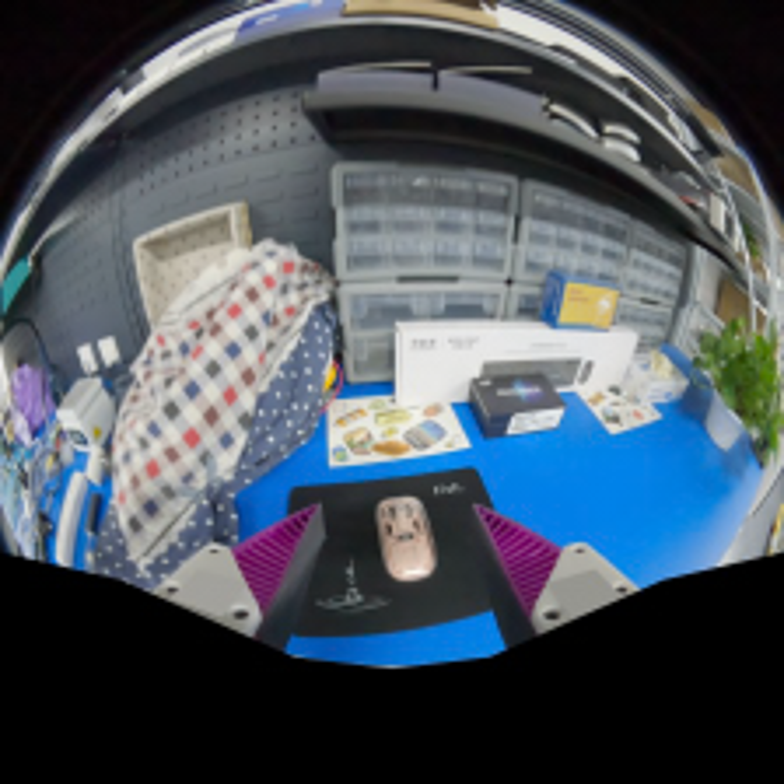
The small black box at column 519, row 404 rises 5.6 cm from the table.
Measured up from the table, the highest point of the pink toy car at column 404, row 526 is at 2.5 cm.
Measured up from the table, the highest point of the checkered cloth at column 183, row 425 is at 25.9 cm.
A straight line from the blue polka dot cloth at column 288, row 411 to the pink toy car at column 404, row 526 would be 22.1 cm long.
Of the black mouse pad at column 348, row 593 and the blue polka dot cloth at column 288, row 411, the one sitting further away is the blue polka dot cloth.
